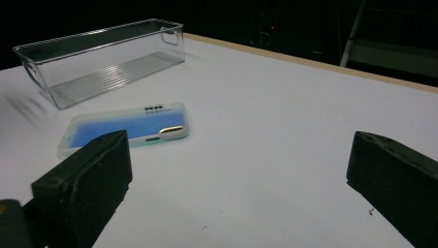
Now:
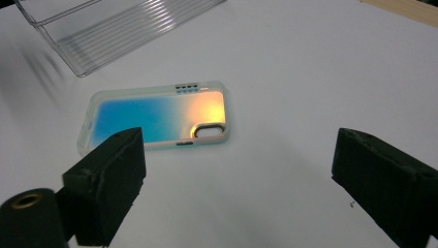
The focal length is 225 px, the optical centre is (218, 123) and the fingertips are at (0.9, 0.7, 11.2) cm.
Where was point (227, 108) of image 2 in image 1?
[187, 118]
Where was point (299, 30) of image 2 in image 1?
[237, 75]
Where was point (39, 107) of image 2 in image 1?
[21, 132]
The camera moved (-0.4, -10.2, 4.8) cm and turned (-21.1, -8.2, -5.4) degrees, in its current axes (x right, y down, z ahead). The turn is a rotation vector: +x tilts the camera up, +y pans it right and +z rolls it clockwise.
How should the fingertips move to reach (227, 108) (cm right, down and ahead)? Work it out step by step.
Match in image 1: (187, 118)
Lens distortion: small
Without the rotation = (187, 118) rotated by (21.1, 8.2, 5.4) degrees = (223, 29)
Shift in y = 29 - 108 = -79 px
Pixels from centre = 29 - 123 = -94 px
Depth = (focal length * move down - pixels from centre * move ahead) / shift = (225 * (-10.2) - (-94) * 4.8) / (-79) = (-2295 - (-451.2)) / (-79) = -1843.8 / (-79) = 23.3 cm
Right of the camera = (x - centre x) * depth / focal length = (227 - 218) * 23.3 / 225 = 0.9 cm
Down from the camera = (y - centre y) * depth / focal length = (108 - 123) * 23.3 / 225 = -1.6 cm
From the fingertips = (right, down, depth) - fingertips = (0.9, -1.6, 23.3) - (0.9, 0.7, 11.2) = (0.0, -2.3, 12.1) cm
Is that point where the fingertips would close? no
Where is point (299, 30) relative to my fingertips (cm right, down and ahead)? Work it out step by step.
Match in image 1: (237, 75)
Lens distortion: small
Without the rotation = (237, 75) rotated by (21.1, 8.2, 5.4) degrees = (286, -22)
Shift in y = -22 - 30 = -52 px
Pixels from centre = -22 - 123 = -145 px
Depth = (focal length * move down - pixels from centre * move ahead) / shift = (225 * (-10.2) - (-145) * 4.8) / (-52) = (-2295 - (-696)) / (-52) = -1599 / (-52) = 30.8 cm
Right of the camera = (x - centre x) * depth / focal length = (299 - 218) * 30.8 / 225 = 11.1 cm
Down from the camera = (y - centre y) * depth / focal length = (30 - 123) * 30.8 / 225 = -12.7 cm
From the fingertips = (right, down, depth) - fingertips = (11.1, -12.7, 30.8) - (0.9, 0.7, 11.2) = (10.2, -13.4, 19.6) cm
Is that point where the fingertips would close? no
